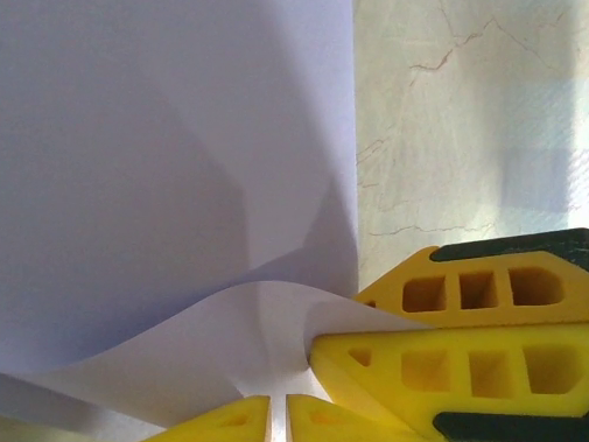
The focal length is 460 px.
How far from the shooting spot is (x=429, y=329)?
10.2cm

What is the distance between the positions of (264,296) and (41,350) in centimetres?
4.7

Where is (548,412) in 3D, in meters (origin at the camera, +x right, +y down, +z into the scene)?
(0.046, 0.034, 0.082)

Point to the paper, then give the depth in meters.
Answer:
(142, 163), 0.078 meters

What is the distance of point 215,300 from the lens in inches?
3.62

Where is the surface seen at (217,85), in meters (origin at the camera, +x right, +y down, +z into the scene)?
(-0.015, -0.026, 0.089)

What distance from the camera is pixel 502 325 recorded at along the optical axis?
0.316ft

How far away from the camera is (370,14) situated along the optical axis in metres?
0.124

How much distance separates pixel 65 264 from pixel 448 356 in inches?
2.97

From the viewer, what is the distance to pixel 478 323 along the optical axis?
0.098 meters

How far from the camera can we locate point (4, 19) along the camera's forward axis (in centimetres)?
6.1

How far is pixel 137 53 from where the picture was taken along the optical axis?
0.248 ft

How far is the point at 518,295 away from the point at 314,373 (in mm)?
52

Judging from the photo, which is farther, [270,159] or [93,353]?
[270,159]

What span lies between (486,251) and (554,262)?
0.57 inches

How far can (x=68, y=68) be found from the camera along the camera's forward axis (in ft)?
0.222

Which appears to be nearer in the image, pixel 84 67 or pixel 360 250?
pixel 84 67

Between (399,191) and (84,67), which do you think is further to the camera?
(399,191)
